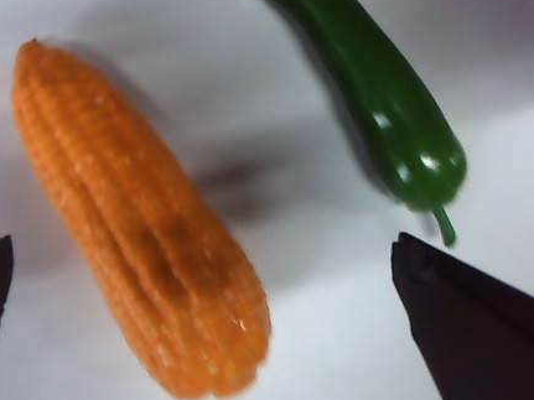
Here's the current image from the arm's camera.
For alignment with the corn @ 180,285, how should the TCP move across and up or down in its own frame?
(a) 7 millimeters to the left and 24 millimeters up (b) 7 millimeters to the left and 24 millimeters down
(b)

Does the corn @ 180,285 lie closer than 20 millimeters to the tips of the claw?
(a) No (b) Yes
(a)

